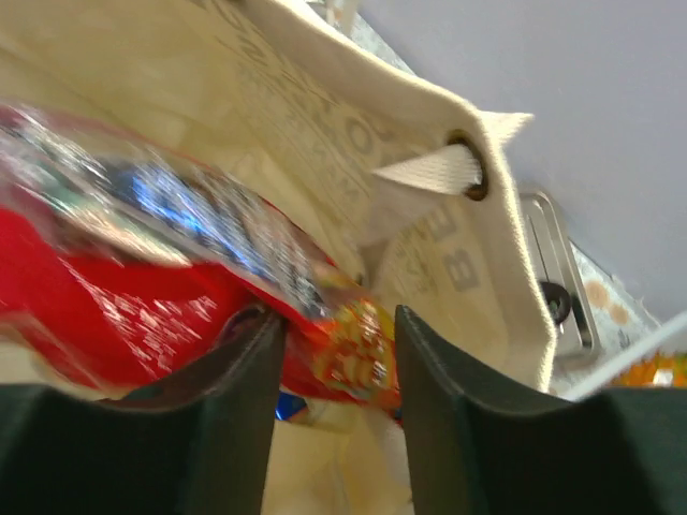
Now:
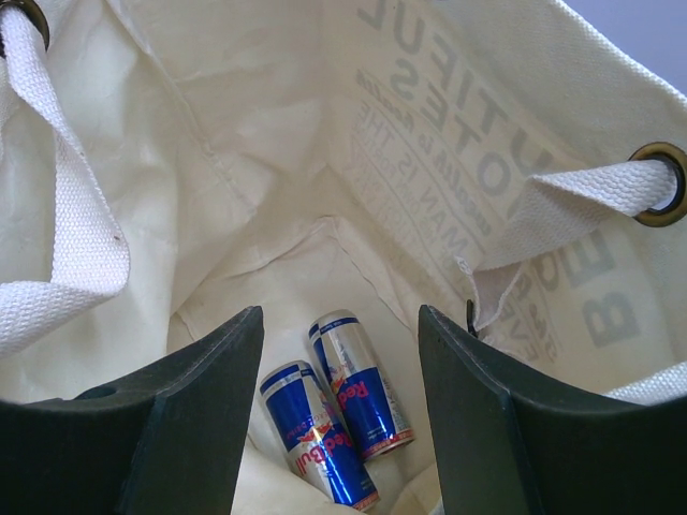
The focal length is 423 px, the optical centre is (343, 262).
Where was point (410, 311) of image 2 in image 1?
[336, 250]
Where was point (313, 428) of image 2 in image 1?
hidden
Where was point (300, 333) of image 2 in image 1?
hidden
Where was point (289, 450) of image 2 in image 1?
hidden
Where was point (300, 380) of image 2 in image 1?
hidden
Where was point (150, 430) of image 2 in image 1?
on the gripper
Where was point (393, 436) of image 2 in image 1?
hidden
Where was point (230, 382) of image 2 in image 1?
on the gripper
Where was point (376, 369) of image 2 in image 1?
hidden
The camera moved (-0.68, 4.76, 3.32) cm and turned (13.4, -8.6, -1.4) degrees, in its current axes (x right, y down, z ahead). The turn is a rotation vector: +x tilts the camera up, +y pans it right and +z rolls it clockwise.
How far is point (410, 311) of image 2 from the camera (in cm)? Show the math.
In image 1: (336, 250)
Lens distortion: small
Without the rotation = (336, 250) rotated by (-13.4, 8.6, 1.4) degrees = (400, 351)
Disparity in y = 351 − 311 = 40 px
Pixels from centre = 351 − 262 = 89 px
Depth = (focal length × move down − pixels from centre × move ahead) / disparity = (423 × 4.76 − 89 × 3.32) / 40 = (2013.48 − 295.48) / 40 = 1718 / 40 = 43.0 cm
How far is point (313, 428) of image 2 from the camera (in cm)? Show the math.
In image 1: hidden, so can't triangulate
Depth by eye ≈ 35.4 cm
